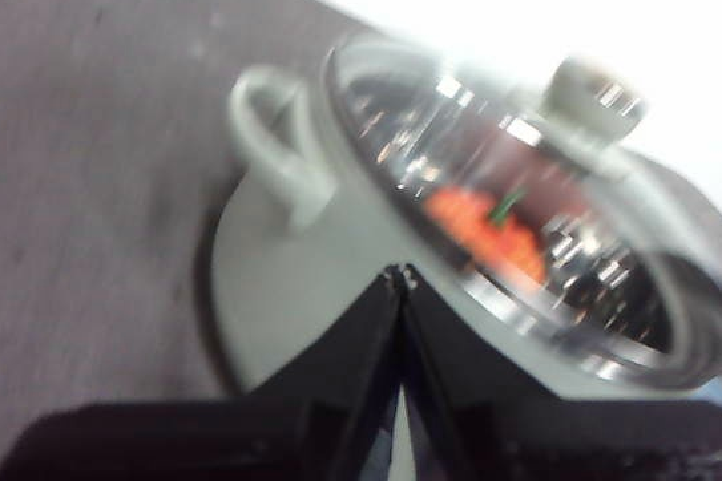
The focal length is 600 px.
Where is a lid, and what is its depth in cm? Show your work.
Position in the image: (633, 281)
Endpoints: (444, 58), (700, 381)
Size in pixels = sqrt((700 - 444)^2 + (381 - 58)^2) = 412 px
Actual size ≈ 22.7 cm
Depth = focal length * actual size / size in pixels = 600 * 22.7 / 412 = 33.1 cm
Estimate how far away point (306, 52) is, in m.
0.634
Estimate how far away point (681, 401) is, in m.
0.057
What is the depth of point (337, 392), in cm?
7.9
